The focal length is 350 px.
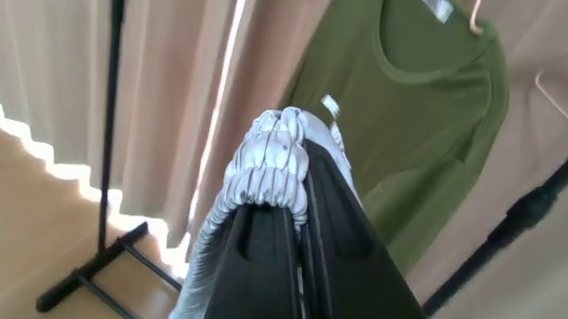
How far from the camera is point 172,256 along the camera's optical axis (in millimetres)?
1051

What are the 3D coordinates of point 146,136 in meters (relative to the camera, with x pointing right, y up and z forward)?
(-0.357, 0.058, 0.897)

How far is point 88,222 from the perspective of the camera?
106.9cm

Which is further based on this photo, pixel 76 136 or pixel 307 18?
pixel 76 136

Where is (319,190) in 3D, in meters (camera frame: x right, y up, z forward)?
(0.010, -0.009, 0.100)

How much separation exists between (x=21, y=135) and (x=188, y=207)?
0.673 meters

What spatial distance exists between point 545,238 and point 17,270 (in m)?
1.253

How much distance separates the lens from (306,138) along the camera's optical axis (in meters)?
0.119

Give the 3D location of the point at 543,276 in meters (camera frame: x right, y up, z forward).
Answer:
(0.532, -0.240, 0.737)

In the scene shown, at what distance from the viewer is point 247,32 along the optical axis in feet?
2.183

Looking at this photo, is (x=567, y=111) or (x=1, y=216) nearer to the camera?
(x=567, y=111)

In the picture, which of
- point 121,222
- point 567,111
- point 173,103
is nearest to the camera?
point 567,111

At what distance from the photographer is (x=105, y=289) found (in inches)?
36.26

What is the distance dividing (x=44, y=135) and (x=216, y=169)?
0.635 meters

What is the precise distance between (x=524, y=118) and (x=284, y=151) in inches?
24.79

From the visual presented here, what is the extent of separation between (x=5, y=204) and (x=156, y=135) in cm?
59.3

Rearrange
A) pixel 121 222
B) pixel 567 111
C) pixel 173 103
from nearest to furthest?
pixel 567 111 < pixel 173 103 < pixel 121 222

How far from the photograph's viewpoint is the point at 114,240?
1.037m

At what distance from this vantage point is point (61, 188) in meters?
1.128

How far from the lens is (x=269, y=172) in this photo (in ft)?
0.331

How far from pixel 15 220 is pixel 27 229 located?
54 mm

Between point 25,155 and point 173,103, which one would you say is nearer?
point 173,103

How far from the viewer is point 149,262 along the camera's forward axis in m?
1.013
